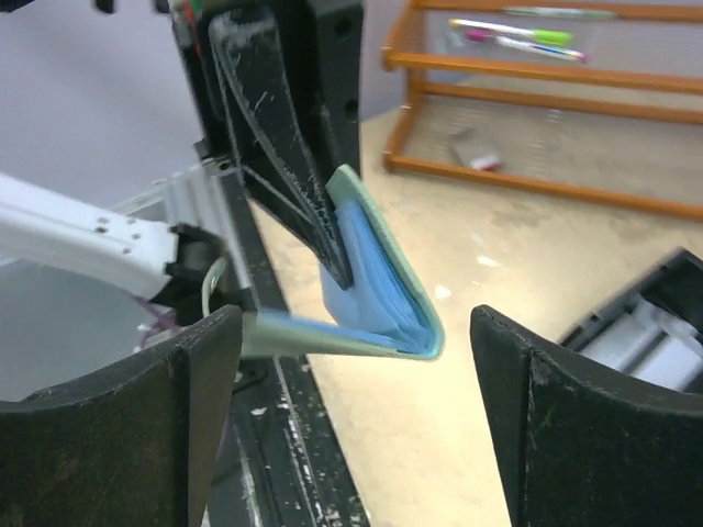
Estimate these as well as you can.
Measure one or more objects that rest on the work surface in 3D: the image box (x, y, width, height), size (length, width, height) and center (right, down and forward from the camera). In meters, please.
1. gray eraser: [449, 127, 53, 43]; [0.083, 0.051, 0.020]; [0.176, -0.159, 0.619] m

